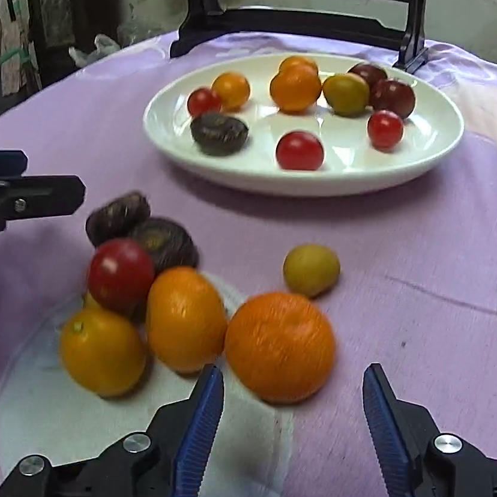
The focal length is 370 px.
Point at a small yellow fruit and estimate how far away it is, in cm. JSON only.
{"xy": [310, 268], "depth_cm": 17.3}
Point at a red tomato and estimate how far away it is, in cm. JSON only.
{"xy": [120, 275], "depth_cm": 13.9}
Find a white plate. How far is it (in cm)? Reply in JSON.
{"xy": [436, 152], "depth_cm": 21.4}
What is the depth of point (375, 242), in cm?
20.8
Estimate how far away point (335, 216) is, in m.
0.221
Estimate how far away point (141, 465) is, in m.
0.069
